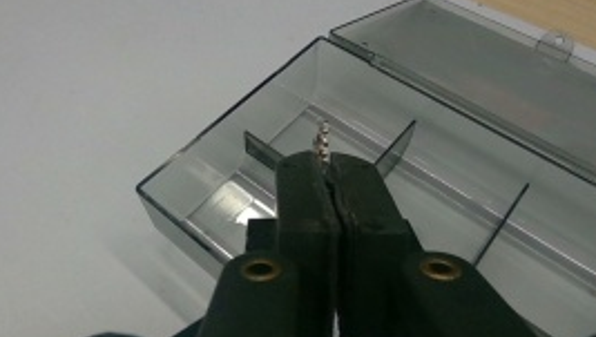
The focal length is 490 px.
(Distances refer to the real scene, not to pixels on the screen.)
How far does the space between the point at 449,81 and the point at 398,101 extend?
0.063 metres

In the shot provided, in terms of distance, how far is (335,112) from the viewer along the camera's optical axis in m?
0.272

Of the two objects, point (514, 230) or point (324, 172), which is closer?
point (324, 172)

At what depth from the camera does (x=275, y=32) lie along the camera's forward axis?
1.045 feet

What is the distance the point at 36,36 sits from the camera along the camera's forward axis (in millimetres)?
314

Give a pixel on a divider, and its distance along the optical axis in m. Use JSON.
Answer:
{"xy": [398, 141], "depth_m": 0.234}

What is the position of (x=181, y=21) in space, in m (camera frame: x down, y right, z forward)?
(-0.100, -0.079, 0.325)

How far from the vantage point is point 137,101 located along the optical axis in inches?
11.06

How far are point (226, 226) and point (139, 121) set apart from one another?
0.087 m

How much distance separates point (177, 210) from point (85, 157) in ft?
0.234

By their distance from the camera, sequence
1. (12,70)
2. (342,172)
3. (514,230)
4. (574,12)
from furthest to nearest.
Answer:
(574,12)
(12,70)
(514,230)
(342,172)

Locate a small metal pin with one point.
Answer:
(322, 137)

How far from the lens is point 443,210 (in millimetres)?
239

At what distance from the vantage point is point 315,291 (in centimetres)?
8.0

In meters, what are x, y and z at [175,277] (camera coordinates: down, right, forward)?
(0.049, -0.055, 0.217)

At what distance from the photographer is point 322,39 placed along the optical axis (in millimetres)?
246

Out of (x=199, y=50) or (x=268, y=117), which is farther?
(x=199, y=50)

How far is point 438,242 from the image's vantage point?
0.228 meters

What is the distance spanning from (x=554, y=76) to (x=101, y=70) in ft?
0.908
